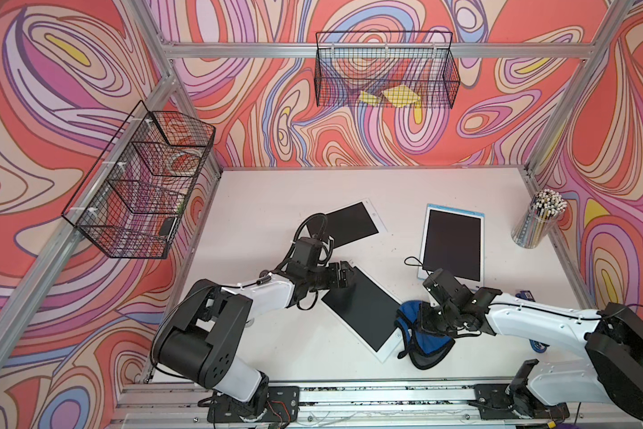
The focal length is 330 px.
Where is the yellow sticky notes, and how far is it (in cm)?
(398, 95), 92.3 cm
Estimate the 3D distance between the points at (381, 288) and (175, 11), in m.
0.912
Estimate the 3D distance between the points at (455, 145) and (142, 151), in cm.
96.4
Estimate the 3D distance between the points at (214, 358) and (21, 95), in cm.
54.0
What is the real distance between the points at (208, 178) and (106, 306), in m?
0.585
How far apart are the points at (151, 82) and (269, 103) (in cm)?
32.4
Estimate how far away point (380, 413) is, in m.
0.741
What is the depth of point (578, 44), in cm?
91.4
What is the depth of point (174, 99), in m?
0.995
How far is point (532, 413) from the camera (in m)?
0.663
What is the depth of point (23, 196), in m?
0.548
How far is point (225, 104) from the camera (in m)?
1.062
